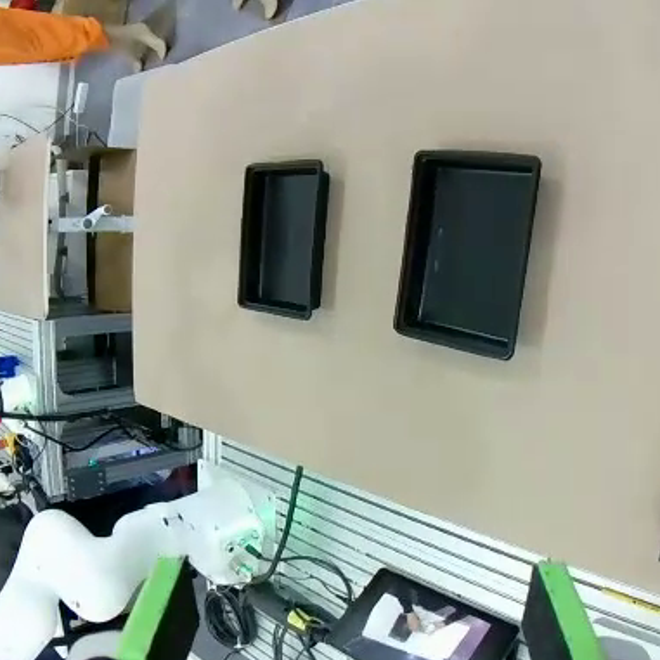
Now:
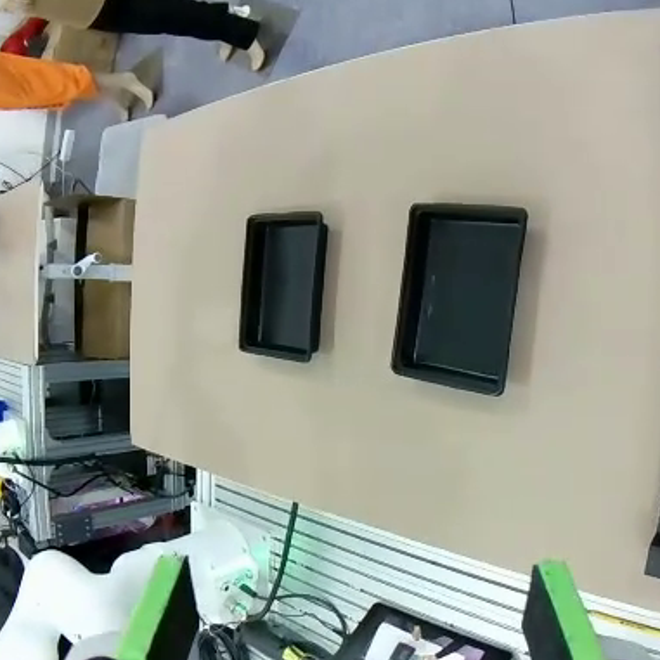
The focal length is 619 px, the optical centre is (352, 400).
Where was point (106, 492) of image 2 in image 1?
[121, 445]
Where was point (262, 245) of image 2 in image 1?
[261, 195]
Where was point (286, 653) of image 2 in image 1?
[291, 617]
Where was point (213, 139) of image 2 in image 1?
[213, 86]
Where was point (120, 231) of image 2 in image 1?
[129, 182]
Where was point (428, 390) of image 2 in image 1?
[433, 352]
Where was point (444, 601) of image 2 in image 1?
[451, 570]
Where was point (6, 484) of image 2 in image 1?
[18, 439]
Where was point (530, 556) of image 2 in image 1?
[537, 536]
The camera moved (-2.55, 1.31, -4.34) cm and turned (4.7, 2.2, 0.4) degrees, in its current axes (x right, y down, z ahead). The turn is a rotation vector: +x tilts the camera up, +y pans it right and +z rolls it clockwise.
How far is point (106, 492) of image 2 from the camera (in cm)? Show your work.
In image 1: (121, 445)
Lens distortion: too large to triangulate
Estimated depth: about 242.2 cm
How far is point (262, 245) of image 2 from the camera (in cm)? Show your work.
In image 1: (261, 195)
Lens distortion: too large to triangulate
Estimated depth: about 84.3 cm
